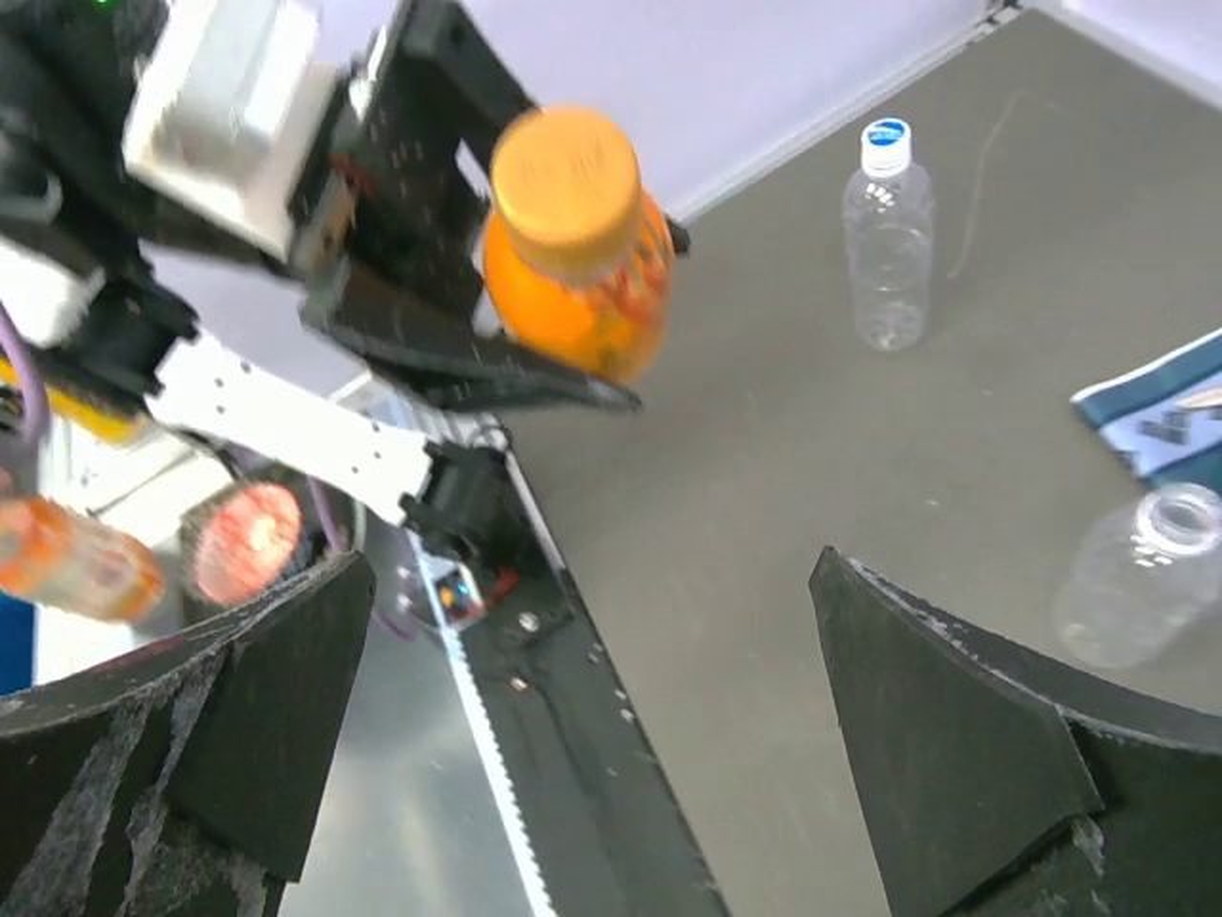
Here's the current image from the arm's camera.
> If the picture were rotated 90 degrees to the left, would the squat orange bottle near (579, 253) sit above or below the white bottle cap near (888, 138)?
a. below
b. above
a
> Trimming one side off the image so that the white bottle cap near (888, 138) stays in, which side goes, the left or right?
a. left
b. right
a
